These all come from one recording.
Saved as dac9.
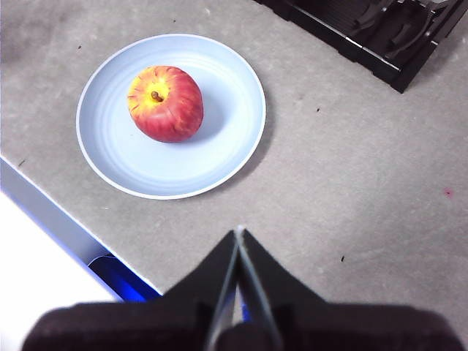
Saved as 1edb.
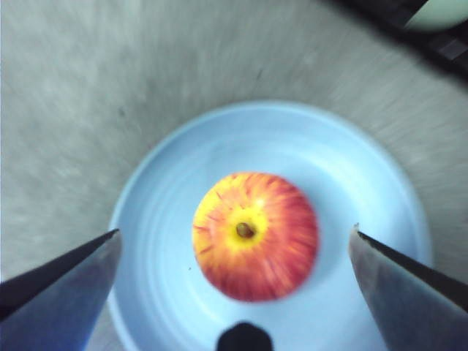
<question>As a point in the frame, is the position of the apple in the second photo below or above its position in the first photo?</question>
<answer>below</answer>
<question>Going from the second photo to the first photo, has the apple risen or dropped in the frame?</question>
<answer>risen</answer>
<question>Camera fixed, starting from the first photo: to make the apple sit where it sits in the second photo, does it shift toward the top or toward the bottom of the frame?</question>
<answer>toward the bottom</answer>
